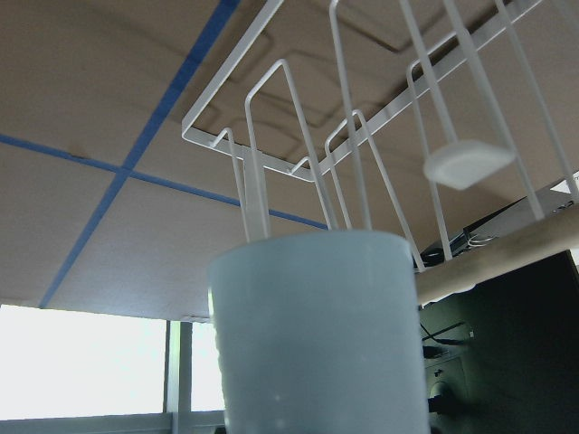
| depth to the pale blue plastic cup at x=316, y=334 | 4.2 inches. |
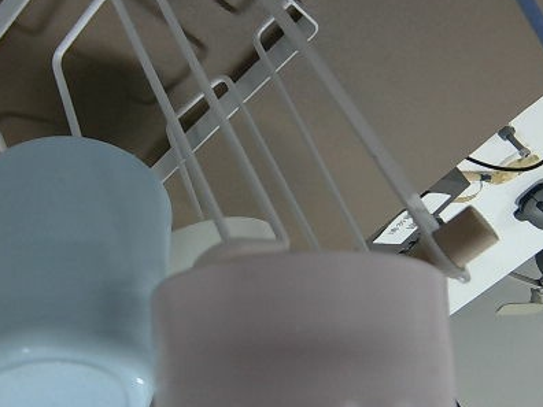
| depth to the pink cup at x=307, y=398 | 4.3 inches. |
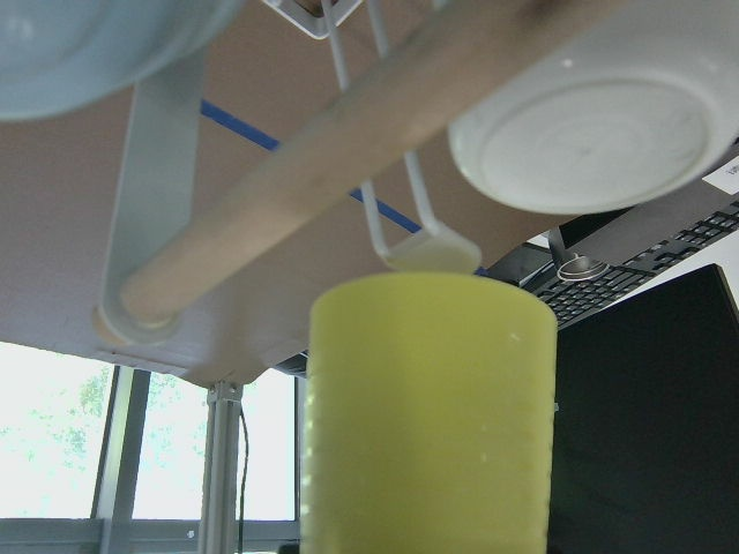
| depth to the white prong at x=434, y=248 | 5.6 inches. |
